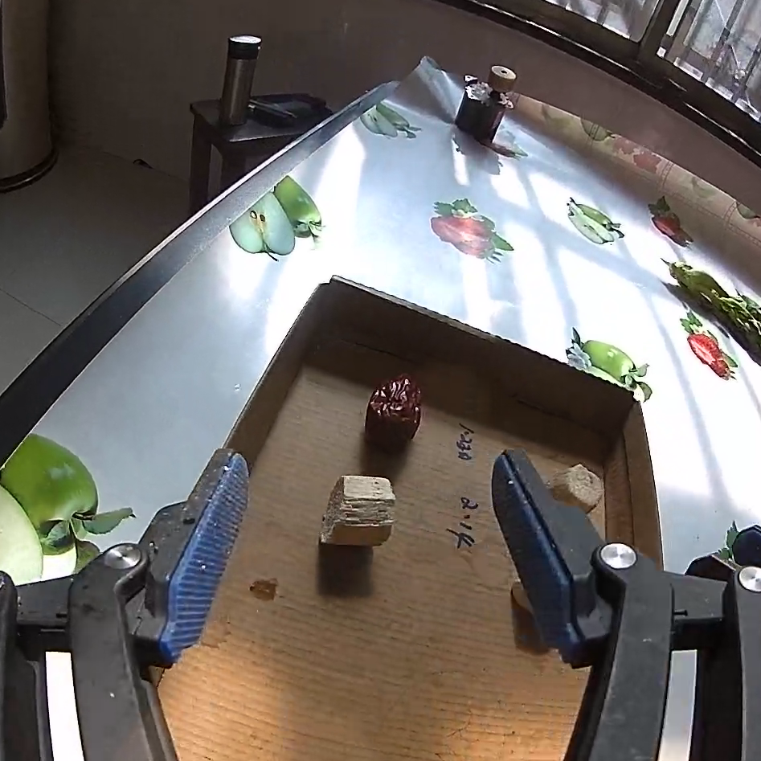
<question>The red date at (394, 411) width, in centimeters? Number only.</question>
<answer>2.6</answer>
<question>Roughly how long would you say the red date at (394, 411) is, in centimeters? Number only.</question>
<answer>3.8</answer>
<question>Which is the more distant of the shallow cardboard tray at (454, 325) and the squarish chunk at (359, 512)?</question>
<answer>shallow cardboard tray</answer>
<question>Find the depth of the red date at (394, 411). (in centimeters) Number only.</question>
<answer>22.8</answer>
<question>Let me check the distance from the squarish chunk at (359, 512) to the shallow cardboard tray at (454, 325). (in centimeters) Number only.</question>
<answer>12.0</answer>
